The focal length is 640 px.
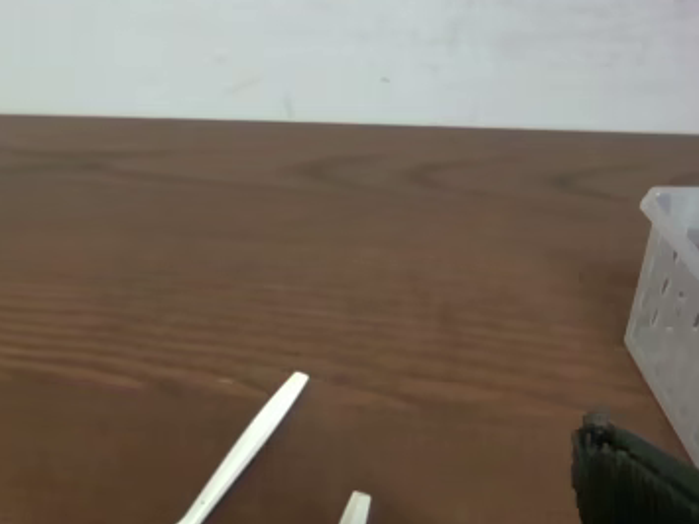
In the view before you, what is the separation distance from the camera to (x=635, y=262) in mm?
435

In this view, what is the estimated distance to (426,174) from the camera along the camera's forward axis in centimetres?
52.5

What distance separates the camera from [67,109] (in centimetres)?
59.7

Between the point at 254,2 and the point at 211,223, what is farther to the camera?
the point at 254,2

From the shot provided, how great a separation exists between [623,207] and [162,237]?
337 millimetres

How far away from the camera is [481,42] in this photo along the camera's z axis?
56.3 cm

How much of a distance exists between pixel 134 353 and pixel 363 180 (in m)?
0.246

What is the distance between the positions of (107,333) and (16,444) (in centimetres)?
8.2

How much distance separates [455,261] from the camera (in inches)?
16.84

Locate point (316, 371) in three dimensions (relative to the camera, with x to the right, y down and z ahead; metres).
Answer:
(-0.019, 0.057, 0.338)

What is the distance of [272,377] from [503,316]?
14.1 cm

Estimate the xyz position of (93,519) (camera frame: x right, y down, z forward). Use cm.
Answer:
(-10.7, 10.7, 25.9)

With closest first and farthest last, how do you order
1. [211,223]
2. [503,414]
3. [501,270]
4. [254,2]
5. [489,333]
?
[503,414]
[489,333]
[501,270]
[211,223]
[254,2]

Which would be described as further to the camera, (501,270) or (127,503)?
(501,270)

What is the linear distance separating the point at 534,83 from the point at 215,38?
28.8 centimetres

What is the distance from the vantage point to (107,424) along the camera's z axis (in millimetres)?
299

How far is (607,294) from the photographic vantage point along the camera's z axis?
40.8cm

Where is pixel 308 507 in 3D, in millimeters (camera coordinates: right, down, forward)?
(-18, 103, 272)

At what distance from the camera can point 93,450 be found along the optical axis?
0.938 ft

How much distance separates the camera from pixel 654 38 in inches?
22.18

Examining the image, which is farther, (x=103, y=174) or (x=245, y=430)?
(x=103, y=174)

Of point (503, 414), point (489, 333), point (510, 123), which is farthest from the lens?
point (510, 123)

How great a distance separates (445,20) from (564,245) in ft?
0.747
